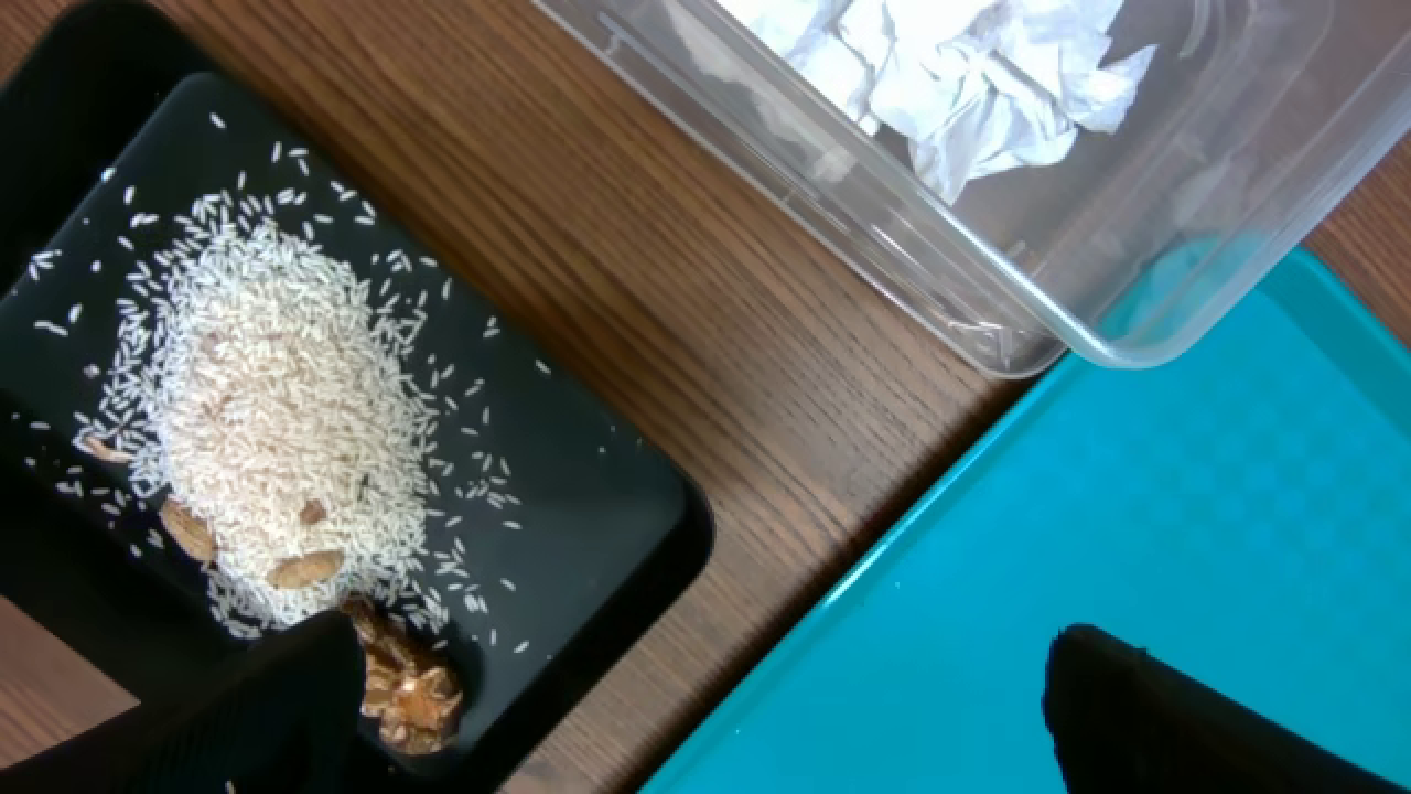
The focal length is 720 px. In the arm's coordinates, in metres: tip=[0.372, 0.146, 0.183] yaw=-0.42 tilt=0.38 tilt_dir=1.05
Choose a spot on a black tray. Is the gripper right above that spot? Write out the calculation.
Black tray: pixel (578, 512)
Going straight down, the gripper lands at: (686, 447)
Gap right in the image ~ -0.042 m
Gap up in the image ~ -0.026 m
Image right, in the arm's axes = (cos(yaw), sin(yaw)) = (cos(-0.42), sin(-0.42)) = (0.913, -0.408)
Image up, in the arm's axes = (-sin(yaw), cos(yaw)) = (0.408, 0.913)
Move = gap right * image right + gap up * image up = -0.042 * (0.913, -0.408) + (-0.026) * (0.408, 0.913) = (-0.049, -0.007) m
Target = tip + move = (0.372, 0.146) + (-0.049, -0.007) = (0.323, 0.139) m
Length of the move = sqrt((-0.049)**2 + (-0.007)**2) = 0.049 m
Lined up (within 0.02 m)? 0.049 >= 0.02, so no
